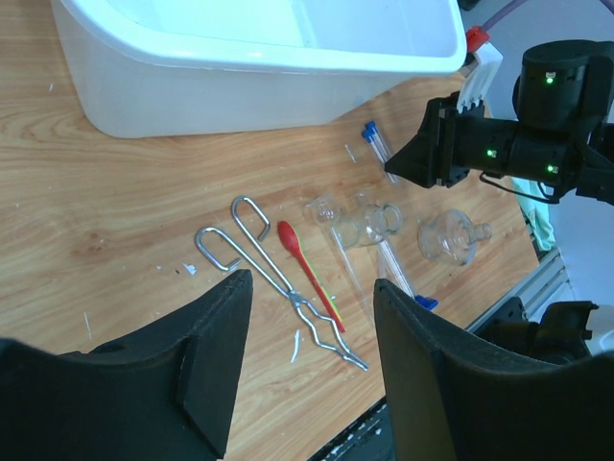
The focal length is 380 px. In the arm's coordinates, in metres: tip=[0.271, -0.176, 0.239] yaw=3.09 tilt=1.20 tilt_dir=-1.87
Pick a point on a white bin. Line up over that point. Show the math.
White bin: pixel (158, 95)
Where the gripper would land: (175, 306)
Error right in the image ≈ -0.052 m
Error up in the image ≈ 0.134 m
Image right, in the arm's axes = (cos(yaw), sin(yaw)) = (cos(3.09), sin(3.09)) = (-0.999, 0.052)
Image up, in the arm's axes = (-sin(yaw), cos(yaw)) = (-0.052, -0.999)
Move = error right × image right + error up × image up = -0.052 × (-0.999, 0.052) + 0.134 × (-0.052, -0.999) = (0.045, -0.137) m
New position = tip + move = (0.271, -0.176) + (0.045, -0.137) = (0.316, -0.313) m
Distance to move = √(0.045² + (-0.137)²) = 0.144 m
Lined up before moving (within 0.02 m)? 0.144 ≥ 0.02, so no
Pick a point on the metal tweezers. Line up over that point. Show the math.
Metal tweezers: pixel (295, 298)
Where the gripper would land: (175, 306)
Error right in the image ≈ 0.123 m
Error up in the image ≈ 0.016 m
Image right, in the arm's axes = (cos(yaw), sin(yaw)) = (cos(3.09), sin(3.09)) = (-0.999, 0.052)
Image up, in the arm's axes = (-sin(yaw), cos(yaw)) = (-0.052, -0.999)
Move = error right × image right + error up × image up = 0.123 × (-0.999, 0.052) + 0.016 × (-0.052, -0.999) = (-0.124, -0.010) m
New position = tip + move = (0.271, -0.176) + (-0.124, -0.010) = (0.147, -0.186) m
Distance to move = √((-0.124)² + (-0.010)²) = 0.124 m
Lined up before moving (within 0.02 m)? 0.124 ≥ 0.02, so no
